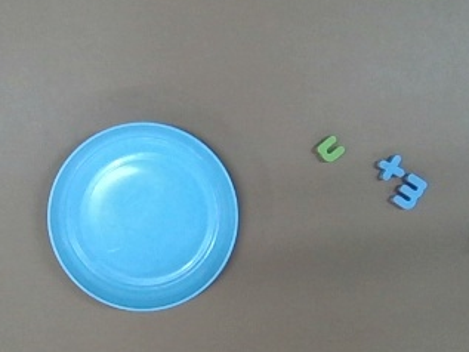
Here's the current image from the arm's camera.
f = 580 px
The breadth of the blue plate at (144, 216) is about 0.20 metres.
